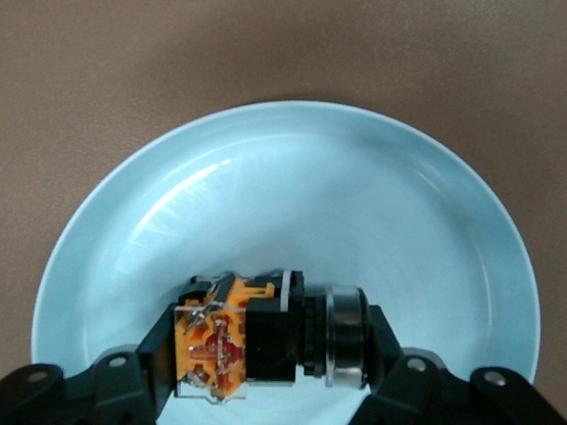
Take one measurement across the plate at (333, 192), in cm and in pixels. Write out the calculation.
Actual size: about 16.4 cm
Edge pixels: (61, 236), (521, 241)
Size in pixels = sqrt((521 - 61)^2 + (241 - 236)^2) = 460 px
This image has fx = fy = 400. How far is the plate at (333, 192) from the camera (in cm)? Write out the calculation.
Depth = focal length * actual size / size in pixels = 400 * 16.4 / 460 = 14.3 cm
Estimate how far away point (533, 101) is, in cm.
15.6
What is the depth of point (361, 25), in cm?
14.6
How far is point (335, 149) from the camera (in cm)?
14.3
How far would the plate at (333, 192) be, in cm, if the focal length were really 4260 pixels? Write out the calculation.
Depth = focal length * actual size / size in pixels = 4260 * 16.4 / 460 = 151.9 cm
